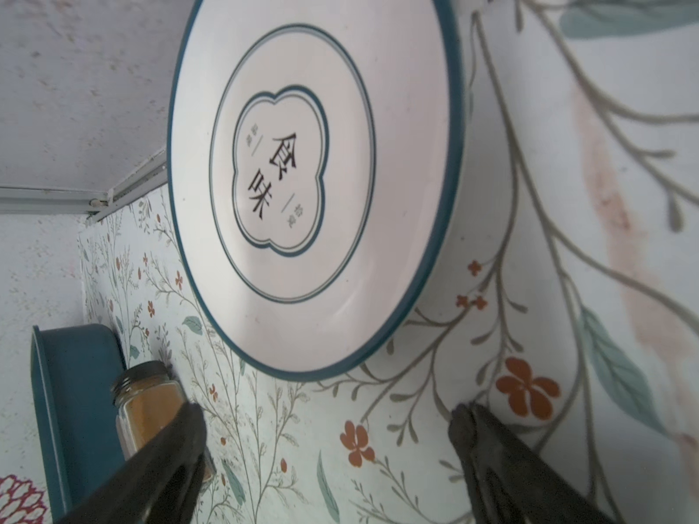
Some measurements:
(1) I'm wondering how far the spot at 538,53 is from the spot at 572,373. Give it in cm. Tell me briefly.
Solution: Best guess: 8.1 centimetres.
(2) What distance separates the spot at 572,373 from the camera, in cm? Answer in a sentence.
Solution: The spot at 572,373 sits about 8.2 centimetres away.
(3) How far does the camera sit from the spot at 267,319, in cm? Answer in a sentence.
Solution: Its depth is about 14.8 centimetres.
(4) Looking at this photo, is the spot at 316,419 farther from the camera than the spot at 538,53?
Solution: Yes
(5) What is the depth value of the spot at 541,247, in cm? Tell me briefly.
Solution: About 8.3 centimetres.
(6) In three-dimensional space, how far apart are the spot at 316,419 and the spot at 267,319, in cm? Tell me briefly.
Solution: Around 5.3 centimetres, point to point.
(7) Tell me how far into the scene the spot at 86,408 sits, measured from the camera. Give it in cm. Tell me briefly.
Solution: 30.6 centimetres.
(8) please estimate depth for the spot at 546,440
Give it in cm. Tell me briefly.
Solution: 8.8 centimetres.
